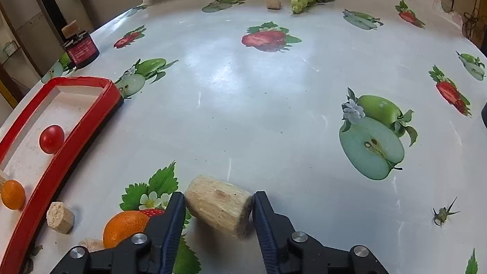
Input: Were the wrist camera rolled upside down about its lens axis, would the orange located at (124, 224) show up to the left or right of the beige chunk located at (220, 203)?
Output: right
Input: If a robot cleared objects in order of distance from the camera, nearest first, would the beige chunk be cleared before the small red tomato located at (52, 137)?
Output: yes
Input: To move the view from the orange located at (124, 224) over to the beige chunk, should the camera pan right or left?
Output: right
Input: Suppose the beige chunk and the small red tomato located at (52, 137) were aligned directly in front of the lens, one behind the other. Which would hide the other, the small red tomato located at (52, 137) or the beige chunk?
Output: the beige chunk
Input: Going by the picture, should the small red tomato located at (52, 137) be shifted right or left to make it less off-centre?
Output: right
